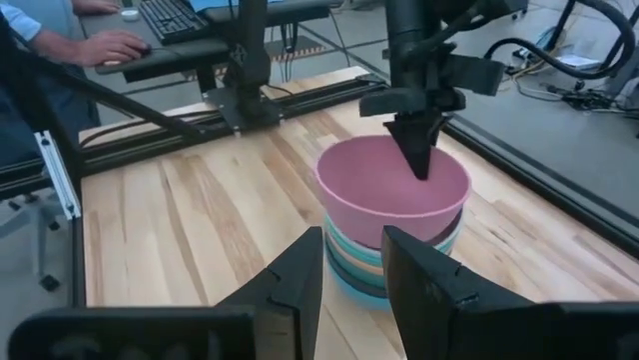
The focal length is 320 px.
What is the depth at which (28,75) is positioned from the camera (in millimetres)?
487

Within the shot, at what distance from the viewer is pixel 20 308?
1.30 meters

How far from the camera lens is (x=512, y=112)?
8.435ft

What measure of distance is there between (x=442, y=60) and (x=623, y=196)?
226.9 cm

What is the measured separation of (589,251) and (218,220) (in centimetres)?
59.1

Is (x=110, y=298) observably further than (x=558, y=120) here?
No

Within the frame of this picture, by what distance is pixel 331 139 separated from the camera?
71.7 centimetres

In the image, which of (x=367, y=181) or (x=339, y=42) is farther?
(x=339, y=42)

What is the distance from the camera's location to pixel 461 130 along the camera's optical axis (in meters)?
0.72

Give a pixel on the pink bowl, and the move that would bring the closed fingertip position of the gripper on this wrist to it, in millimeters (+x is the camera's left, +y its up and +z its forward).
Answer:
(391, 191), offset (-72, 7, 263)

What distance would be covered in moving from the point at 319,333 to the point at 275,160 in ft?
1.18

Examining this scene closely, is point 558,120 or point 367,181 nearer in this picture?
point 367,181

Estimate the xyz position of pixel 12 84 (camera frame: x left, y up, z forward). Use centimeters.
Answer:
(46.3, 14.6, 48.2)

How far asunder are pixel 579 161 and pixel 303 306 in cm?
267.7

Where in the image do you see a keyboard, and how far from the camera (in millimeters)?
(186, 15), 1084 millimeters

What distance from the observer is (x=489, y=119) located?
8.173 ft

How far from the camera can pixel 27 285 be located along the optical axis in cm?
137.1

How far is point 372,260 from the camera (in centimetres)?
33.4

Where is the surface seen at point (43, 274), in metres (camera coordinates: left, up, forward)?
(1.207, -0.404, 1.397)
